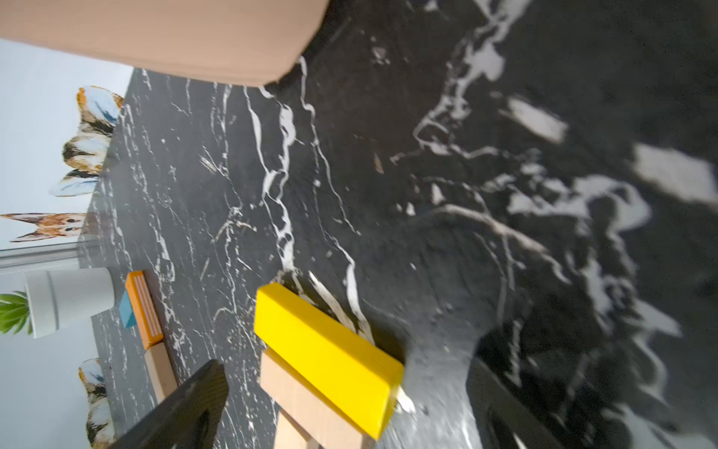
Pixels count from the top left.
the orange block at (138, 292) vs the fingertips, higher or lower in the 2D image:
Higher.
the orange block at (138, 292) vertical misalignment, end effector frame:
Down: 0.11 metres.
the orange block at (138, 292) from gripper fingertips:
0.33 metres.
